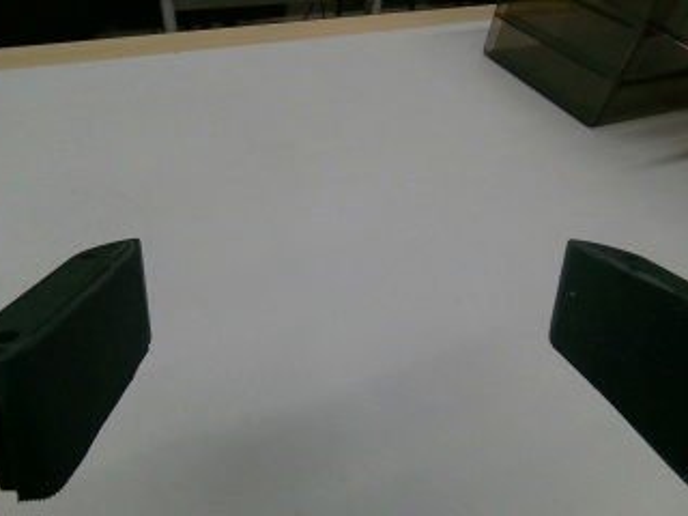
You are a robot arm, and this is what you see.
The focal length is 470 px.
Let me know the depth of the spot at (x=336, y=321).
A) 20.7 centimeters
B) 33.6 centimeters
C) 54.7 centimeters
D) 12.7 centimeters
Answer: A
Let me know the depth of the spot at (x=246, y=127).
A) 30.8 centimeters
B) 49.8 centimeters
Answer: A
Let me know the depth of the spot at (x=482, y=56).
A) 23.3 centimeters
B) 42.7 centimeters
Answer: B
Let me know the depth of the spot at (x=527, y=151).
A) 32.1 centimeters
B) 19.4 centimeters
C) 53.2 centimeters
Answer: A
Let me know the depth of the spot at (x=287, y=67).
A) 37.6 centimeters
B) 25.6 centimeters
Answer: A
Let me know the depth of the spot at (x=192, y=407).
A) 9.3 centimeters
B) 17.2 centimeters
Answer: B
